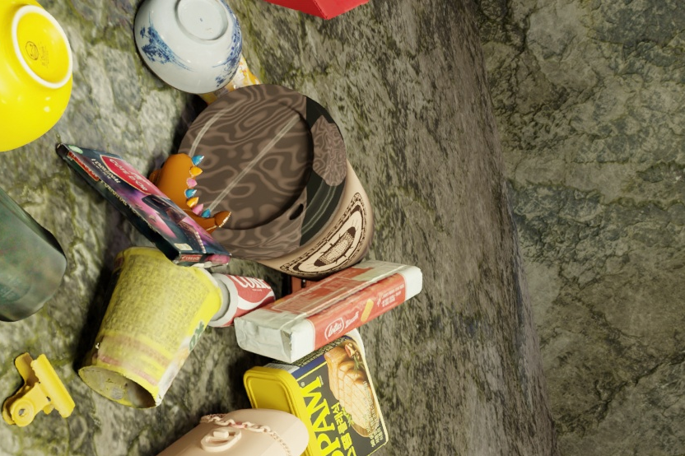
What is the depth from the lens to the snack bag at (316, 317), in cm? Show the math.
Opposite edges: (241, 348), (420, 268)
True size across the view: about 20.4 cm
Size in pixels = sqrt((420 - 241)^2 + (348 - 268)^2) = 196 px
Focal length: about 760 px
Depth = focal length * true size / size in pixels = 760 * 20.4 / 196 = 79.1 cm
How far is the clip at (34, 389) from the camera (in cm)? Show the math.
Opposite edges: (24, 352), (24, 426)
True size across the view: about 5.3 cm
Size in pixels = 426 - 352 = 74 px
Depth = focal length * true size / size in pixels = 760 * 5.3 / 74 = 54.4 cm
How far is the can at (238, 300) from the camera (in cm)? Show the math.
Opposite edges: (208, 325), (271, 287)
True size across the view: about 7.6 cm
Size in pixels = sqrt((271 - 208)^2 + (325 - 287)^2) = 74 px
Depth = focal length * true size / size in pixels = 760 * 7.6 / 74 = 78.1 cm
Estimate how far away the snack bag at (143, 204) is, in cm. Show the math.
Opposite edges: (77, 146), (212, 267)
True size across the view: about 14.7 cm
Size in pixels = sqrt((212 - 77)^2 + (267 - 146)^2) = 181 px
Depth = focal length * true size / size in pixels = 760 * 14.7 / 181 = 61.7 cm
